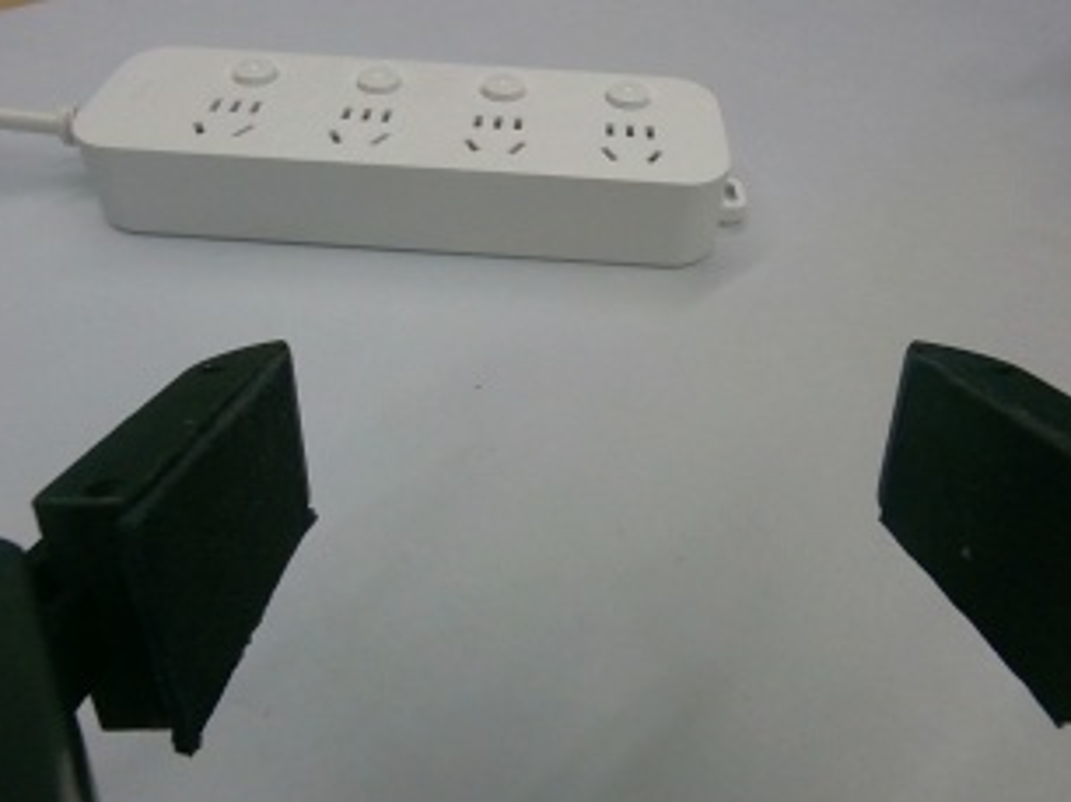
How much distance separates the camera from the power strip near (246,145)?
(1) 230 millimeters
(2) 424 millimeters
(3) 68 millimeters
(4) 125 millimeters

1

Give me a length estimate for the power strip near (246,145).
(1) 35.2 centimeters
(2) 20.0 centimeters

2

